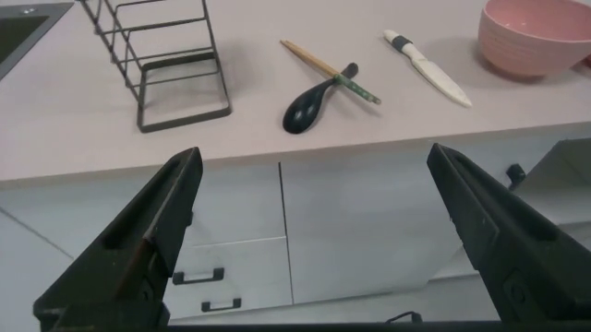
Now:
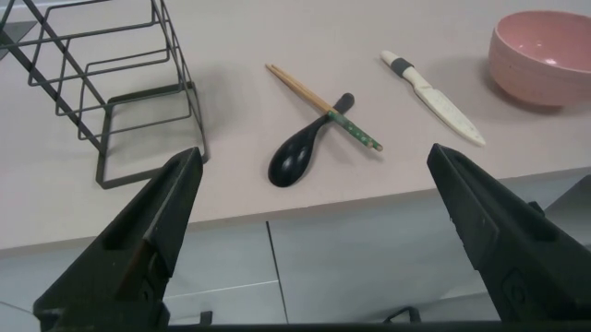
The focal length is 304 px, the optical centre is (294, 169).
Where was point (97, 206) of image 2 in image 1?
[135, 146]
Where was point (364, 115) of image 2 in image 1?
[367, 80]
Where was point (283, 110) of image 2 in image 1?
[295, 76]
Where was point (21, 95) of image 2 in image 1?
[65, 62]
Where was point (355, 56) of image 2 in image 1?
[361, 35]
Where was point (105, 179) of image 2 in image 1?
[143, 124]
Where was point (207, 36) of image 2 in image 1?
[227, 17]
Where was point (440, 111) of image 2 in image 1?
[434, 78]
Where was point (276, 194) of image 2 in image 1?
[289, 138]
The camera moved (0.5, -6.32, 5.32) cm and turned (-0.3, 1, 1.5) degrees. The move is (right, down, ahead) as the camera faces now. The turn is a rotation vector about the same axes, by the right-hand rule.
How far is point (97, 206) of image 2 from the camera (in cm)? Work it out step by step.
In image 1: (135, 146)
Lens distortion: small
Without the rotation = (135, 146) rotated by (0.3, -1, -1.5) degrees = (128, 148)
Disparity in y = 148 - 206 = -58 px
Pixels from centre = 148 - 169 = -21 px
Depth = (focal length * move down - pixels from centre * move ahead) / disparity = (304 * (-6.32) - (-21) * 5.32) / (-58) = (-1921.28 - (-111.72)) / (-58) = -1809.56 / (-58) = 31.2 cm
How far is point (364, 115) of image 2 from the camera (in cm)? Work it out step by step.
In image 1: (367, 80)
Lens distortion: small
Without the rotation = (367, 80) rotated by (0.3, -1, -1.5) degrees = (359, 77)
Disparity in y = 77 - 115 = -38 px
Pixels from centre = 77 - 169 = -92 px
Depth = (focal length * move down - pixels from centre * move ahead) / disparity = (304 * (-6.32) - (-92) * 5.32) / (-38) = (-1921.28 - (-489.44)) / (-38) = -1431.84 / (-38) = 37.7 cm
